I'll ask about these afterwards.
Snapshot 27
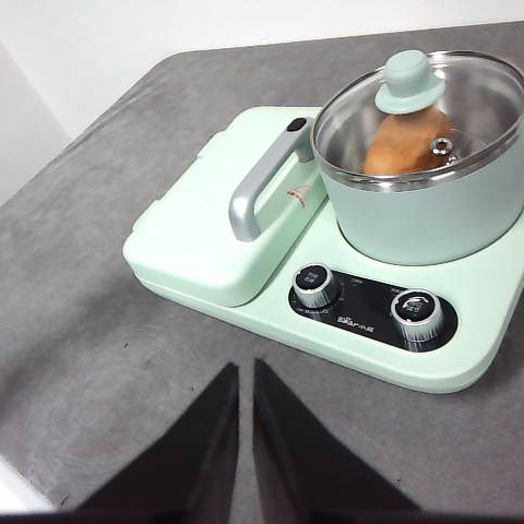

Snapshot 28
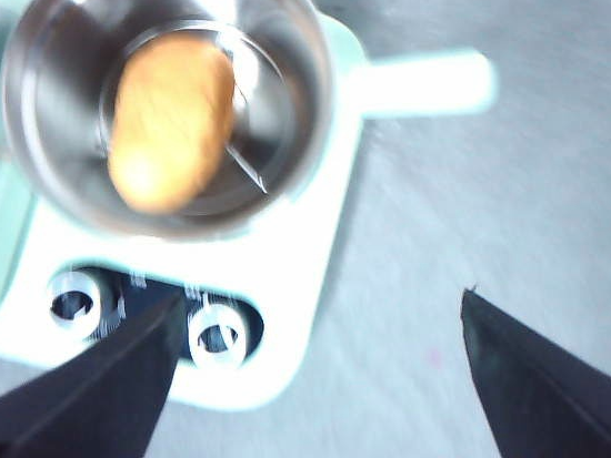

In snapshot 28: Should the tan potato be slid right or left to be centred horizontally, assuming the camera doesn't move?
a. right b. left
a
